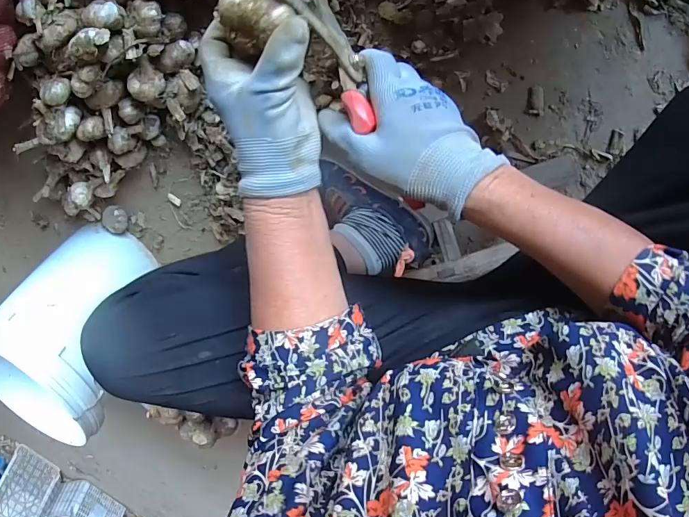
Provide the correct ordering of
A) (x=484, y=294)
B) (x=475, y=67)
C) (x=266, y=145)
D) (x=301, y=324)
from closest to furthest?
1. (x=266, y=145)
2. (x=301, y=324)
3. (x=484, y=294)
4. (x=475, y=67)

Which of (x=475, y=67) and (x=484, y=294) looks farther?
(x=475, y=67)

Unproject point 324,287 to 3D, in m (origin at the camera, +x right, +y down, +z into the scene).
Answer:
(-0.015, 0.022, 0.326)

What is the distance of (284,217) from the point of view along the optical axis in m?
0.303

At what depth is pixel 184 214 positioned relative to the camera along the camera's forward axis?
750mm

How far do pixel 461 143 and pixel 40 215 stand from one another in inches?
37.62

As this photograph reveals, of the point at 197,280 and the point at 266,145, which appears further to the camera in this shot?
the point at 197,280

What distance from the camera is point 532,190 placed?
0.866 feet

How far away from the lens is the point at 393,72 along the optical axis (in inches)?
11.56

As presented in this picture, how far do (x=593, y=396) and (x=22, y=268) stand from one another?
1308 mm

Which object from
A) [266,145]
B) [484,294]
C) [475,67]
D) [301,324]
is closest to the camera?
[266,145]

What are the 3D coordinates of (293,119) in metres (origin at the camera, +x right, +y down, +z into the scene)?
(-0.033, -0.094, 0.277)

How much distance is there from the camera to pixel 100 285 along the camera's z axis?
25.97 inches

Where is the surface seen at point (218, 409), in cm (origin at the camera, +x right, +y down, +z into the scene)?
(-12.5, 14.7, 39.0)

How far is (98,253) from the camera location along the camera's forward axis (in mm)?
717

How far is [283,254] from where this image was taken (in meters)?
0.308

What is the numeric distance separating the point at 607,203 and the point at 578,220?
66 millimetres

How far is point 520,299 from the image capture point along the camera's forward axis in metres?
0.344

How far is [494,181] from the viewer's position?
0.271 metres

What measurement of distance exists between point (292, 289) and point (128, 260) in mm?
550

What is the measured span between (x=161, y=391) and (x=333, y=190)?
0.350 meters

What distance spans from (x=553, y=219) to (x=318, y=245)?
0.170m
